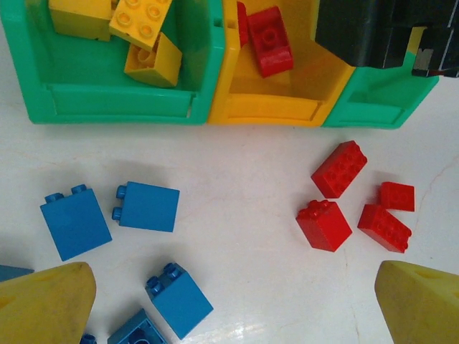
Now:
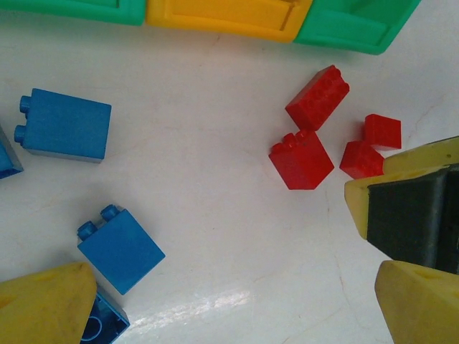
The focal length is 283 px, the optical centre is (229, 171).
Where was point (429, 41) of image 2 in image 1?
[443, 107]
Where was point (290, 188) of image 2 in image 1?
[313, 246]
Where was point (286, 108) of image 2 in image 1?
[312, 177]
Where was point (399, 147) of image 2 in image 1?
[413, 210]
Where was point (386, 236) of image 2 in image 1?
hidden
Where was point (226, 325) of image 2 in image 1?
out of view
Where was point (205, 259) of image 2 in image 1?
[240, 307]
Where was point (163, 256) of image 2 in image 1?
[212, 309]
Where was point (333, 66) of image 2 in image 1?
[353, 141]
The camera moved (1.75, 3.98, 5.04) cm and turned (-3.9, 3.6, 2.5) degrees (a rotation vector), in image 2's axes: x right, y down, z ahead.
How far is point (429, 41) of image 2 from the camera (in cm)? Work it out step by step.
Match in image 1: (443, 107)
Lens distortion: small
With the camera's turn undone = (443, 107) rotated by (3.9, -3.6, -2.5) degrees = (417, 81)
Parallax in y = 81 - 41 = 40 px
Pixels from centre = 81 - 171 = -90 px
Depth = (focal length * move down - pixels from centre * move ahead) / parallax = (283 * 3.98 - (-90) * 5.04) / 40 = (1126.34 - (-453.6)) / 40 = 1579.94 / 40 = 39.5 cm
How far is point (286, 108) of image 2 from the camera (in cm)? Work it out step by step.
Match in image 1: (312, 177)
Lens distortion: small
With the camera's turn undone = (312, 177) rotated by (3.9, -3.6, -2.5) degrees = (293, 155)
Parallax in y = 155 - 108 = 47 px
Pixels from centre = 155 - 171 = -16 px
Depth = (focal length * move down - pixels from centre * move ahead) / parallax = (283 * 3.98 - (-16) * 5.04) / 47 = (1126.34 - (-80.64)) / 47 = 1206.98 / 47 = 25.7 cm
